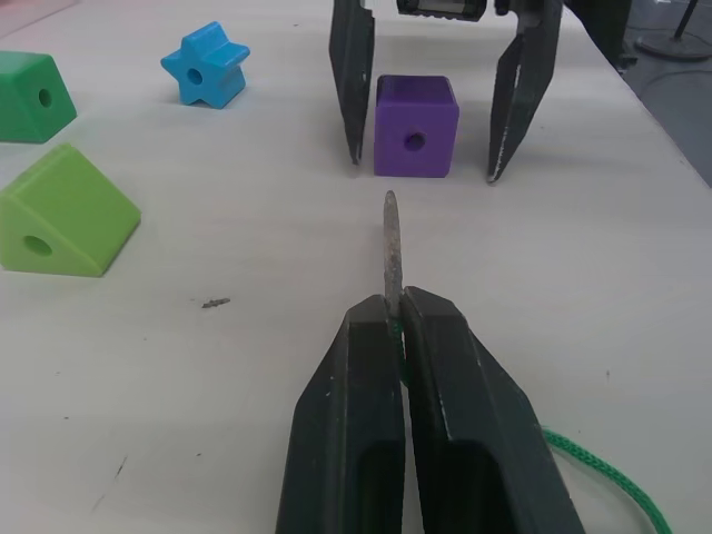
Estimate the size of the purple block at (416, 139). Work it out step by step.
Real size: about 3.8 cm
Endpoints: (415, 176), (418, 76)
Size in the image = sqrt((418 - 415)^2 + (176 - 76)^2) = 100 px
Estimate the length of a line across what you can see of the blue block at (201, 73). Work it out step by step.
Real size: about 3.7 cm
Endpoints: (180, 95), (233, 43)
Size in the image = sqrt((233 - 180)^2 + (95 - 43)^2) = 74 px
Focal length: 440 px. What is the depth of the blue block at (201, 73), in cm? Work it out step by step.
Distance from the camera = focal length * real size / size in the image = 440 * 3.7 / 74 = 22.0 cm
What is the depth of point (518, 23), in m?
0.16
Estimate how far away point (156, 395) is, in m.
0.10
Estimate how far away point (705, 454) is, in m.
0.09
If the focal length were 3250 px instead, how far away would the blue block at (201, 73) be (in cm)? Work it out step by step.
Distance from the camera = focal length * real size / size in the image = 3250 * 3.7 / 74 = 162.5 cm
